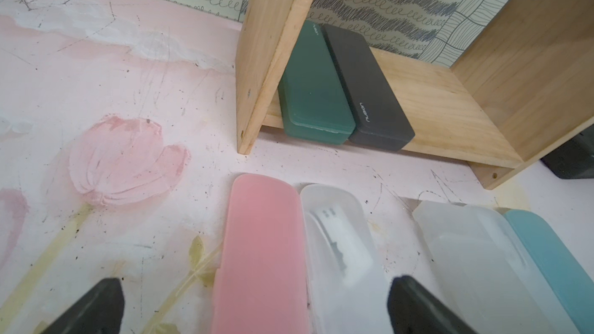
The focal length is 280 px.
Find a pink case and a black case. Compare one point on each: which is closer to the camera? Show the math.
Pink case: pixel (259, 326), depth ≈ 21.4 cm
Black case: pixel (383, 129), depth ≈ 29.2 cm
Depths: 21.4 < 29.2
Answer: pink case
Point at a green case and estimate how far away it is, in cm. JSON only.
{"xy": [316, 112], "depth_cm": 27.9}
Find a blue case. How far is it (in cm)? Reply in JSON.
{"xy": [557, 266], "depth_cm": 34.4}
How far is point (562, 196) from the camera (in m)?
0.482
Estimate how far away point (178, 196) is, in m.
0.280
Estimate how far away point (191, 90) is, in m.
0.382
